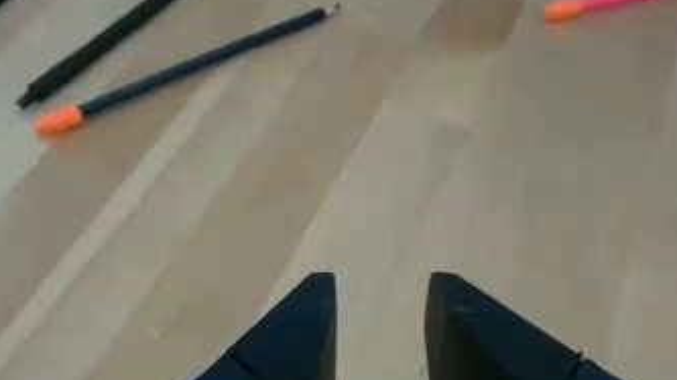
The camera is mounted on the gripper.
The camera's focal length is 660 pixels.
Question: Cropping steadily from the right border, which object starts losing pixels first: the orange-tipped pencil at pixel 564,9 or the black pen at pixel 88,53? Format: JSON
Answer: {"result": "the orange-tipped pencil"}

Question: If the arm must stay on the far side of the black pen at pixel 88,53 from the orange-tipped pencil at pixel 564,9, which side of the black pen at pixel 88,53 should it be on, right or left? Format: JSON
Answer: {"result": "left"}

